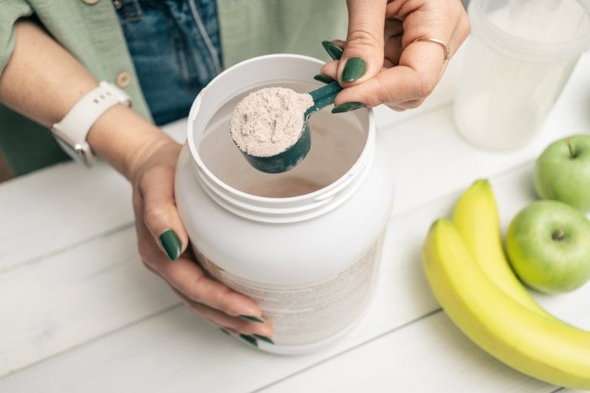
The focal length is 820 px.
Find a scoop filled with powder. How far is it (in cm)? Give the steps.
Location: (277, 126)
Edges: (241, 152), (336, 82)
Size in the image = √((336 - 241)² + (152 - 82)²) = 118 px
Actual size ≈ 6.7 cm
Depth = focal length · actual size / size in the image = 820 · 6.7 / 118 = 46.6 cm
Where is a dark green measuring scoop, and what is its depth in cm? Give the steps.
Location: (303, 139)
Edges: (267, 172), (339, 84)
Size in the image = √((339 - 267)² + (172 - 84)²) = 114 px
Actual size ≈ 6.7 cm
Depth = focal length · actual size / size in the image = 820 · 6.7 / 114 = 48.2 cm
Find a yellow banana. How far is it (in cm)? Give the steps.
Location: (488, 240)
Edges: (465, 191), (540, 314)
Size in the image = √((540 - 465)² + (314 - 191)²) = 144 px
Actual size ≈ 10.8 cm
Depth = focal length · actual size / size in the image = 820 · 10.8 / 144 = 61.5 cm
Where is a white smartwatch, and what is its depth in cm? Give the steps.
Location: (86, 120)
Edges: (64, 150), (113, 85)
Size in the image = √((113 - 64)² + (150 - 85)²) = 81 px
Actual size ≈ 6.1 cm
Depth = focal length · actual size / size in the image = 820 · 6.1 / 81 = 61.8 cm
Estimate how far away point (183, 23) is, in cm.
66.0
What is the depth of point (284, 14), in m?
0.687
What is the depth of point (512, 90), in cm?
66.6
